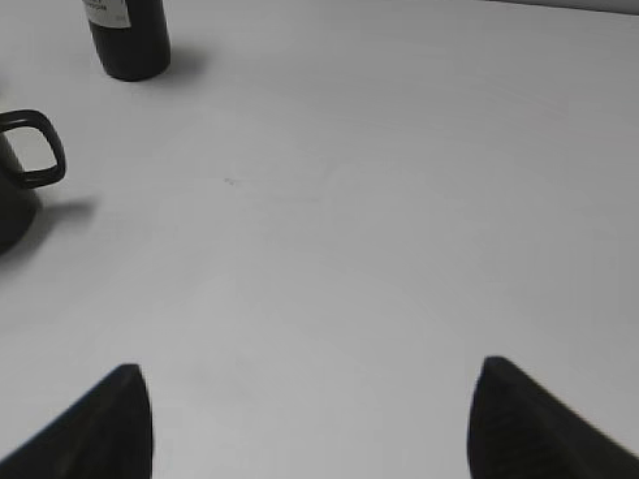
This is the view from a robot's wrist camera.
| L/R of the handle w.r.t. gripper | Left |
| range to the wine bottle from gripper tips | 448 millimetres |
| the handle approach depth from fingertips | 285 millimetres |
